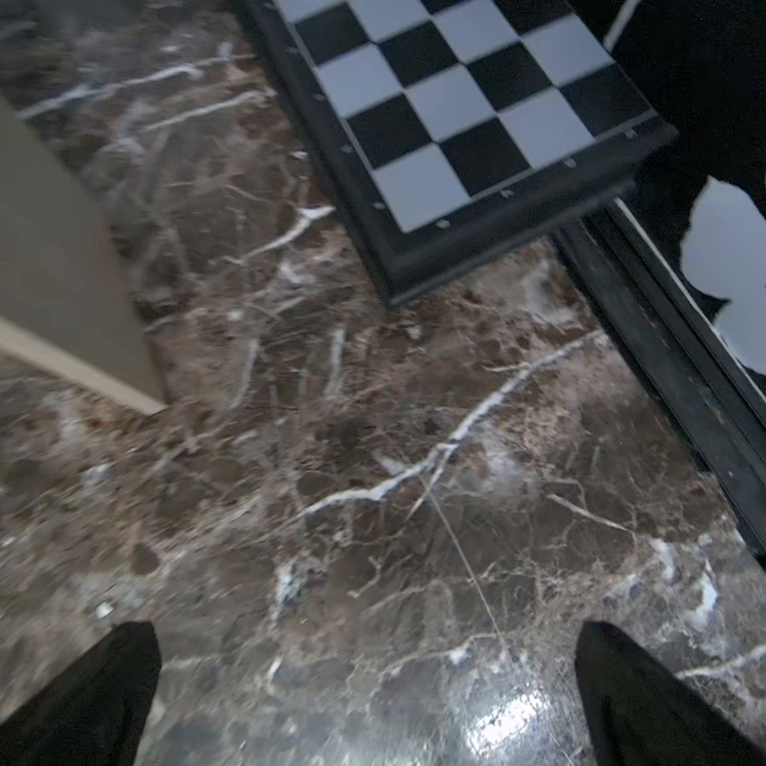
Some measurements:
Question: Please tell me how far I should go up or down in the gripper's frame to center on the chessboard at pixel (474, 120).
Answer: Shift 10.8 cm up to line up.

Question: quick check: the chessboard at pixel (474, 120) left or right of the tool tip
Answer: Easy: right.

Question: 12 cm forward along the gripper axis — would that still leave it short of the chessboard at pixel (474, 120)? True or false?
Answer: true

